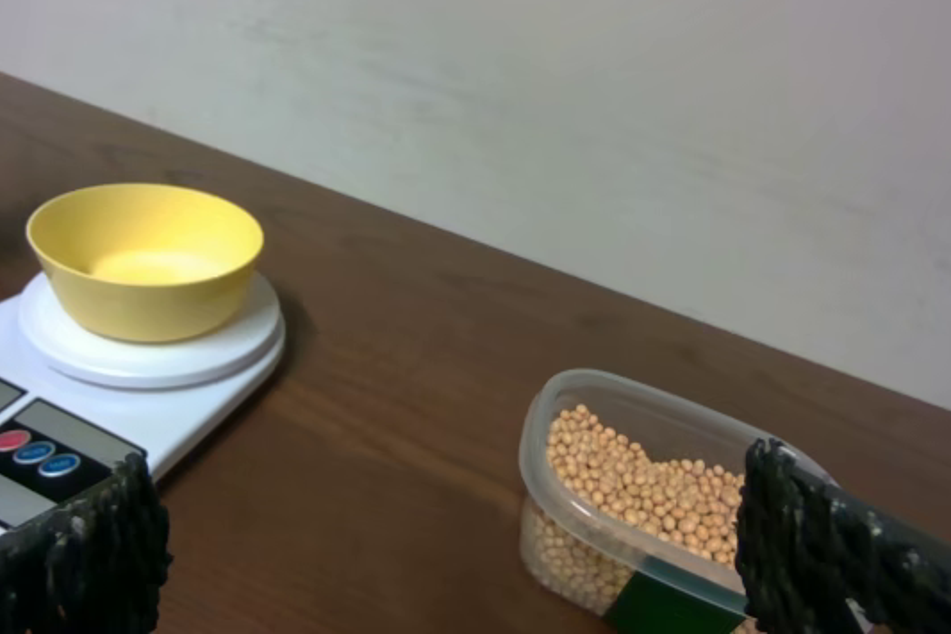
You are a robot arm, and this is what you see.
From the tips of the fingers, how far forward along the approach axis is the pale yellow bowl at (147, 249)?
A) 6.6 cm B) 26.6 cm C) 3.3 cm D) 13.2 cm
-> B
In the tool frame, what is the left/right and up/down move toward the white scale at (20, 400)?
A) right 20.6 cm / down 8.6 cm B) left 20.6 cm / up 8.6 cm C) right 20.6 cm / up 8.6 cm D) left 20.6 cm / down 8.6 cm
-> D
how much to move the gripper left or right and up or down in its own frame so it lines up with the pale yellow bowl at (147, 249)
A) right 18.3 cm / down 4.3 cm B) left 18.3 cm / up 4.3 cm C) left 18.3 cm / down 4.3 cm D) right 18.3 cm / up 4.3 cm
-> C
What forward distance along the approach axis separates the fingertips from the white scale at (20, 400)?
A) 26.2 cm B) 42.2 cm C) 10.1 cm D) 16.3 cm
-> D
